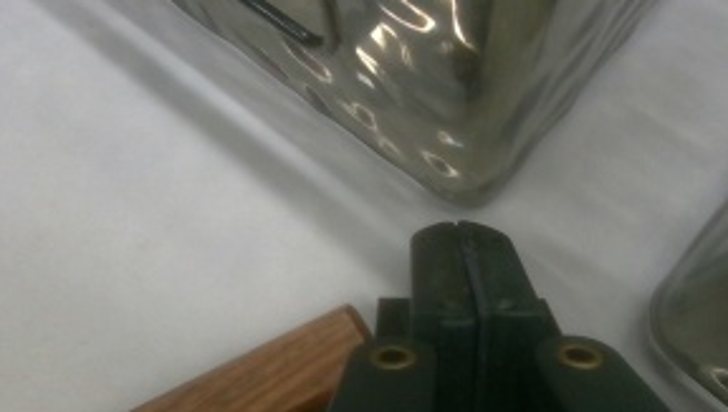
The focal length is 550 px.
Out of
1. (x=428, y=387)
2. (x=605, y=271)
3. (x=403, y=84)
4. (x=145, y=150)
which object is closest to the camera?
(x=428, y=387)

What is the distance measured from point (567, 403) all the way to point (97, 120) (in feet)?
0.43

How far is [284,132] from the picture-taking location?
0.452 feet

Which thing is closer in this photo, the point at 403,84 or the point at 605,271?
the point at 403,84

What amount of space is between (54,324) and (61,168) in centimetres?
3.9

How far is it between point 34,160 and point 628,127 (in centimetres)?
14.6

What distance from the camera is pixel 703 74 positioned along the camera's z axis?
0.13 metres

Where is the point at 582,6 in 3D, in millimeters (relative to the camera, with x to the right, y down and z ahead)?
(30, -28, 75)

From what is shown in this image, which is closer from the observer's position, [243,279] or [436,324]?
[436,324]

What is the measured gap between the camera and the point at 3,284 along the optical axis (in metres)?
0.13

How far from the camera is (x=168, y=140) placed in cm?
14.1

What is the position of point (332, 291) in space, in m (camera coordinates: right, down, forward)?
(-0.007, 0.019, 0.122)

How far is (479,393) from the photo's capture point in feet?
0.25

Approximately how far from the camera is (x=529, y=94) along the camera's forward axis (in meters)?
0.09

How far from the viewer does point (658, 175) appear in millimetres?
124

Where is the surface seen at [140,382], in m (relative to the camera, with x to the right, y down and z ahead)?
(-0.048, 0.038, 0.119)

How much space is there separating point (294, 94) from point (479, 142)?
0.06m

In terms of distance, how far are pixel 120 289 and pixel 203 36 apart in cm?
6.9

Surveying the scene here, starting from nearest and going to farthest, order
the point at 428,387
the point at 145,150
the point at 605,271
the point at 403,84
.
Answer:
the point at 428,387, the point at 403,84, the point at 605,271, the point at 145,150

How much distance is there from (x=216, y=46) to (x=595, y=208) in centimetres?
10.4

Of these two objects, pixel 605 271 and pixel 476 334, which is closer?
pixel 476 334

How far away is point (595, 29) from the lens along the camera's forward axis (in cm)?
9.3

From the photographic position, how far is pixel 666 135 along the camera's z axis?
0.417 feet
